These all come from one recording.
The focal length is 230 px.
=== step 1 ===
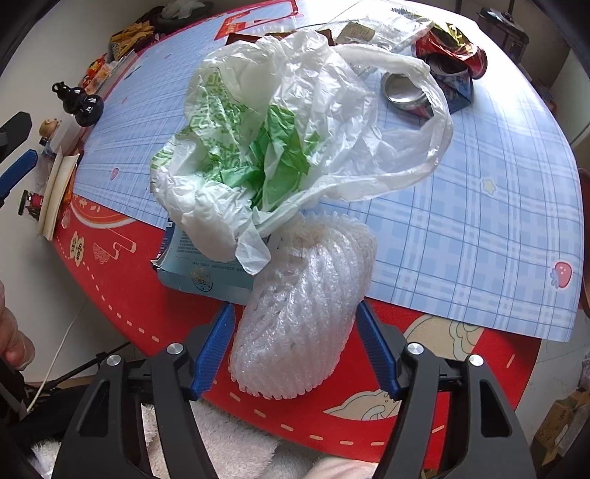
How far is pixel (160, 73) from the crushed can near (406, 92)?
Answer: approximately 52.5cm
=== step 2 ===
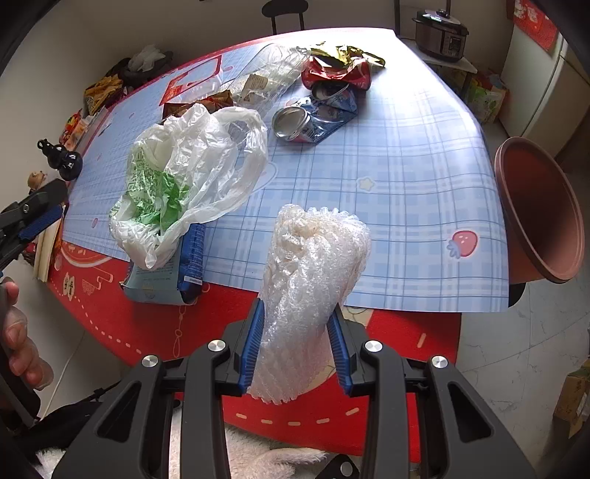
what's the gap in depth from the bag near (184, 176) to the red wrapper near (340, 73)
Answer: approximately 6.6cm
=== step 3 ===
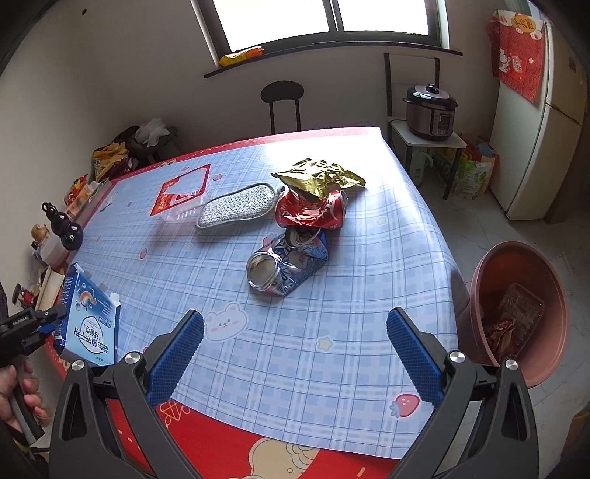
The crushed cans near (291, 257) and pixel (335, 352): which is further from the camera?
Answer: the crushed cans near (291, 257)
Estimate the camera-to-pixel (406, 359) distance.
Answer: approximately 8.4cm
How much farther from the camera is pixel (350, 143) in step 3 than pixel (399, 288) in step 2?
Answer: 30.2cm
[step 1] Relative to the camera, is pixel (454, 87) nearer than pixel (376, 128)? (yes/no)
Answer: no
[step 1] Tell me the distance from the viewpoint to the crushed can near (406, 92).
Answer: approximately 17.2cm
